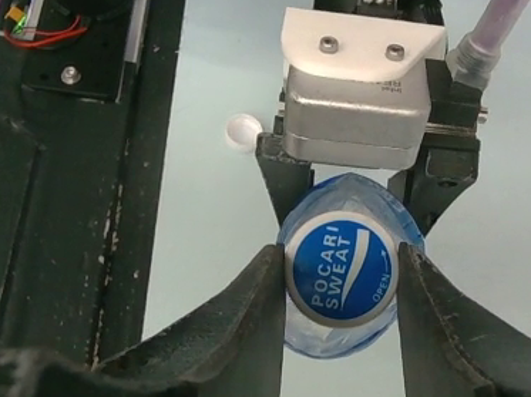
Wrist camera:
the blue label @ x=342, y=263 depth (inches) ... 5.3
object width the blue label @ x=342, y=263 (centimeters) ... 2.4
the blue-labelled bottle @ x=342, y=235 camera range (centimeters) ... 13.4
